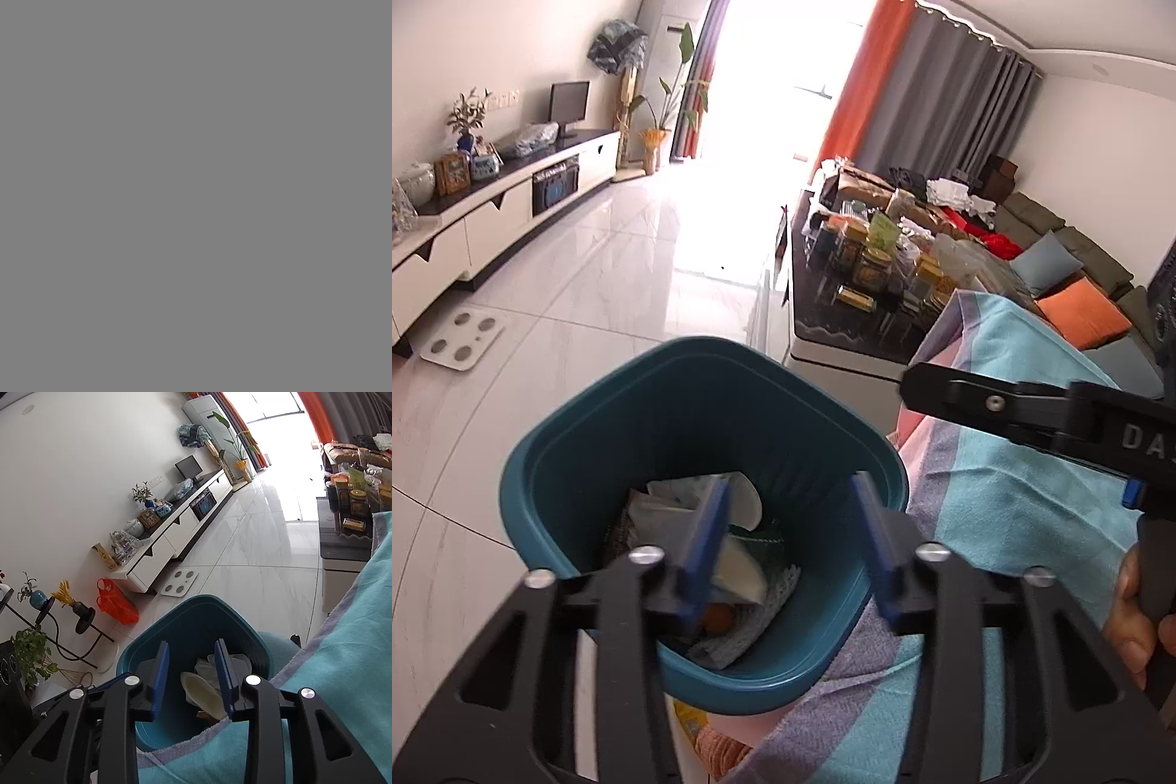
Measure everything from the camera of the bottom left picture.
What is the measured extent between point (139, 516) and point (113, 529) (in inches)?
10.57

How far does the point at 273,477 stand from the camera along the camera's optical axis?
223.0cm

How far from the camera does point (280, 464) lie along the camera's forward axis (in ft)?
8.233

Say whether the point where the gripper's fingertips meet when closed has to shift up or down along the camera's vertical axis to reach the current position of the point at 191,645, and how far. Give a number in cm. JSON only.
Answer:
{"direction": "down", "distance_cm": 5.5}

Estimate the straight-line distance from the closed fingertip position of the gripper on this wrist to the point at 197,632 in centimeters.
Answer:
17.8

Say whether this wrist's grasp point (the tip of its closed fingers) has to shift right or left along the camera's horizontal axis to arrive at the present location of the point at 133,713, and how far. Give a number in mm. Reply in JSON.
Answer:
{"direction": "left", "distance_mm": 25}

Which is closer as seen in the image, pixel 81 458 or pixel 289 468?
pixel 81 458

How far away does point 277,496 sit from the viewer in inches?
70.34

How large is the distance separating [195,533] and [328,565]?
4.837ft

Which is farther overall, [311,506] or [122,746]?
[311,506]

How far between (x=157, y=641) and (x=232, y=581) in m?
0.994

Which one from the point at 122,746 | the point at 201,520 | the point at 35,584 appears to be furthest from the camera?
the point at 201,520

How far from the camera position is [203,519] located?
1890 millimetres

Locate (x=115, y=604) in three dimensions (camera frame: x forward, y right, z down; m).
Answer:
(1.334, -0.619, 0.119)

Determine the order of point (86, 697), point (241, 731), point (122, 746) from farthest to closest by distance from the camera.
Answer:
1. point (241, 731)
2. point (86, 697)
3. point (122, 746)

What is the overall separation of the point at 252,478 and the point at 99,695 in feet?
10.558

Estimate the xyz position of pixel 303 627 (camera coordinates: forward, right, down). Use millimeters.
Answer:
(772, 520, 181)

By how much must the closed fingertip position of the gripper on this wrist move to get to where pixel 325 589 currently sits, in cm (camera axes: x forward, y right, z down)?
(45.0, 49.0, -4.8)

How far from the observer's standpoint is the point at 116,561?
146.9 cm

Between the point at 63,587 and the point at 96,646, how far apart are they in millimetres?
642

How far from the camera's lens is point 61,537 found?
118.9 centimetres

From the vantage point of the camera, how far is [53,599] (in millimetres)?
982

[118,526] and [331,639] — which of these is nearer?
[331,639]

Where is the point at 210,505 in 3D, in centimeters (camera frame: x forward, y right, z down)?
(196.1, 16.3, -94.0)

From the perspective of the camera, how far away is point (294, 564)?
1067mm

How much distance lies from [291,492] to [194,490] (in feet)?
3.675

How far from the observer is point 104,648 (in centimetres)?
144.2
